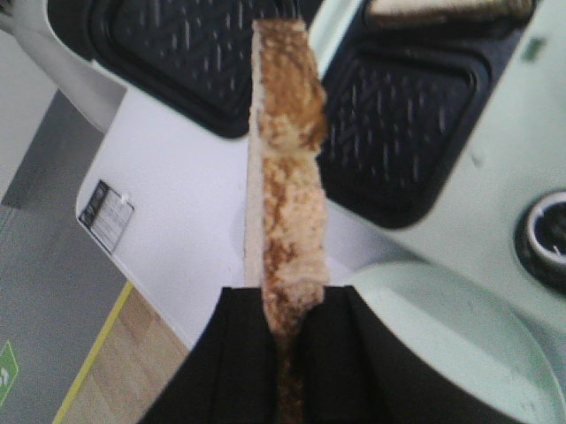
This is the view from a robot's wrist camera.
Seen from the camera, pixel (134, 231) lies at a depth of 21.0 inches.
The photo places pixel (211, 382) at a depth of 3.0 inches.
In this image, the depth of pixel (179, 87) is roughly 12.3 inches.
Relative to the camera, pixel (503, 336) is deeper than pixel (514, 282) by 1.7 inches.
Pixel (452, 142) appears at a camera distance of 10.1 inches.
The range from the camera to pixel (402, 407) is 2.7 inches.
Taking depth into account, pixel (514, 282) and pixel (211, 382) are 7.5 inches apart.
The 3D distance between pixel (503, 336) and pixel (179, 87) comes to 10.5 inches.
